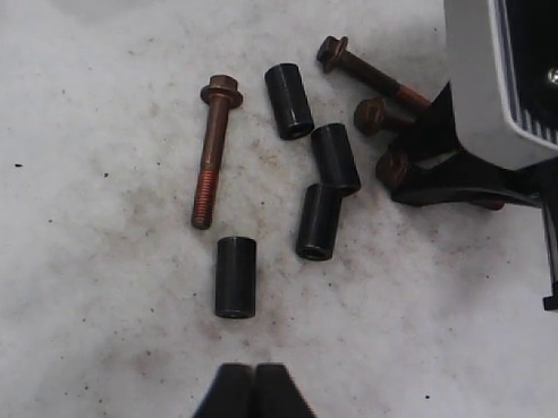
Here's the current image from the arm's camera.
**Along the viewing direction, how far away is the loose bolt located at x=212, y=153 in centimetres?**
Roughly 25.7 cm.

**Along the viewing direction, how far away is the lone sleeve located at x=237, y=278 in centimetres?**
Roughly 23.7 cm.

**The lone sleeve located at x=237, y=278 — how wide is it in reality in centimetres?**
Roughly 1.8 cm.

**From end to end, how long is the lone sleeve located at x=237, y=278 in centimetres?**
Roughly 3.5 cm.

